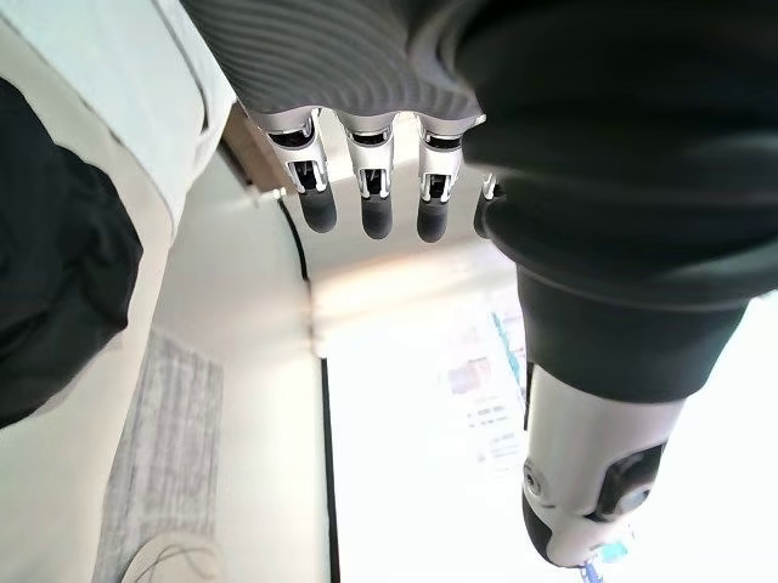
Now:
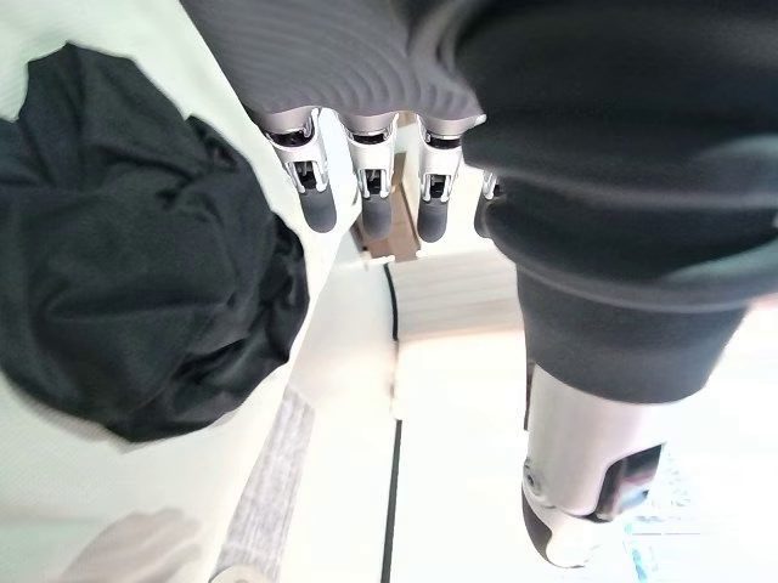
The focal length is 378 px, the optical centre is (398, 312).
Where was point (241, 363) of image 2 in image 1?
[52, 338]
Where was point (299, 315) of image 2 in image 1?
[127, 269]
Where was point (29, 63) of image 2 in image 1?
out of view
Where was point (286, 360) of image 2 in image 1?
[124, 325]
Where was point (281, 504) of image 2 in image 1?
[202, 465]
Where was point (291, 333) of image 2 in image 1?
[123, 292]
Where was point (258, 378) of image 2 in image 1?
[88, 351]
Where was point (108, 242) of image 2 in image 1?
out of view
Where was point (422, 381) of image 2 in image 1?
[338, 318]
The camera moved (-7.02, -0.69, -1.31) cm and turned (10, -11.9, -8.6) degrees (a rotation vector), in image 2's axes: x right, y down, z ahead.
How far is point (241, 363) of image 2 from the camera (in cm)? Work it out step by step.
Match in image 1: (52, 338)
Lens distortion: small
With the camera's turn undone = (52, 338) rotated by (-10, 11.9, 8.6) degrees = (166, 356)
Shift in x = 166 − 241 = -75 px
Pixels from centre = 166 − 398 = -232 px
Depth = (focal length × move right − pixels from centre × move ahead) / shift = (378 × (-7.02) − (-232) × (-1.31)) / (-75) = (-2653.56 − 303.92) / (-75) = -2957.48 / (-75) = 39.4 cm
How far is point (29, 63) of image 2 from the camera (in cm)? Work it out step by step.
Match in image 1: out of view, so can't triangulate
Estimated depth ≈ 25.9 cm
